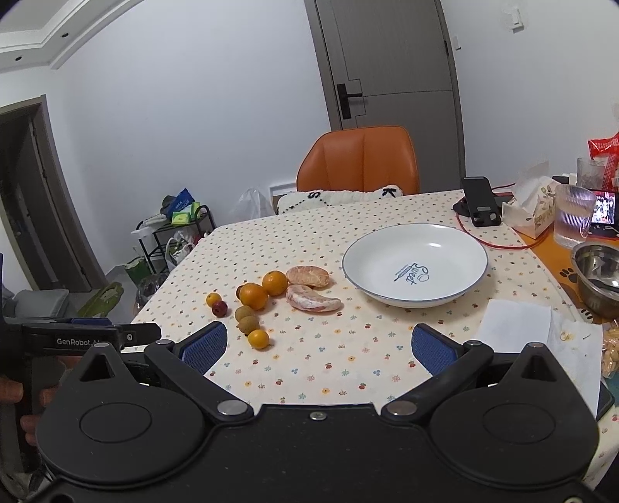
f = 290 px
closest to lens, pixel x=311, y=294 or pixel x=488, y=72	pixel x=311, y=294
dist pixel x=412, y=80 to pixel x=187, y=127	158 cm
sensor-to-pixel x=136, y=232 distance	194 cm
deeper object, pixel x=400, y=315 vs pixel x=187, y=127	pixel x=187, y=127
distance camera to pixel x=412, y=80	154 cm
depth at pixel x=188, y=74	158 cm
